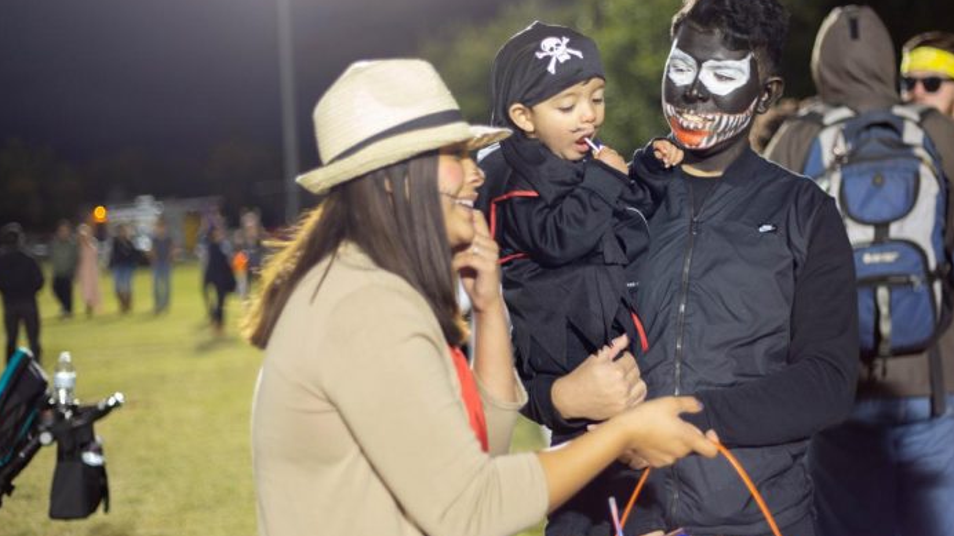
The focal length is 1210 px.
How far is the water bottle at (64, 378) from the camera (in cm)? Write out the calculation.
Endpoints: (65, 350), (63, 405)
True size ~ 26.4 cm
Size in the image = sqrt((65 - 63)**2 + (405 - 350)**2) = 55 px
Depth = focal length * true size / size in the image = 1210 * 26.4 / 55 = 580.8 cm
